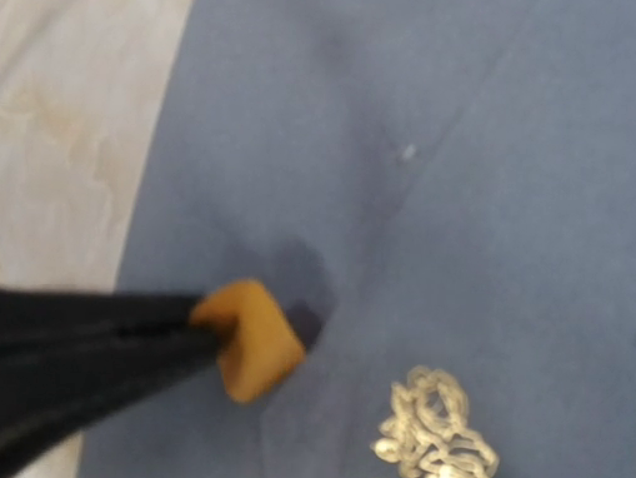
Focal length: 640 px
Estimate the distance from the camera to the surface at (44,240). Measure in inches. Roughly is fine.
Around 6 in.
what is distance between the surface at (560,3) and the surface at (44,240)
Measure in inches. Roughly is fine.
Around 5 in.
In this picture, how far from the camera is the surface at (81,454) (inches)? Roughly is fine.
Around 6 in.
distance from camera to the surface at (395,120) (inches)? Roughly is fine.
Around 4 in.
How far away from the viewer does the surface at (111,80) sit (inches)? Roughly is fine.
Around 6 in.
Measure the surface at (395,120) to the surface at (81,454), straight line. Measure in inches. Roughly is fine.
Around 4 in.
